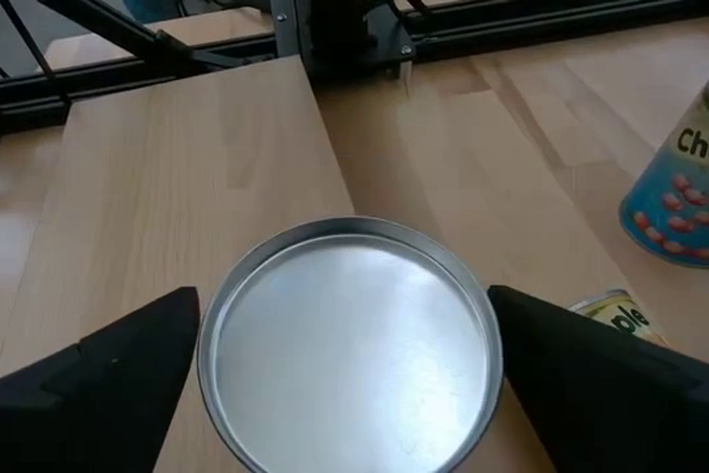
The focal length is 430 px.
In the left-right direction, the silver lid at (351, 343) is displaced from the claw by 2mm left.
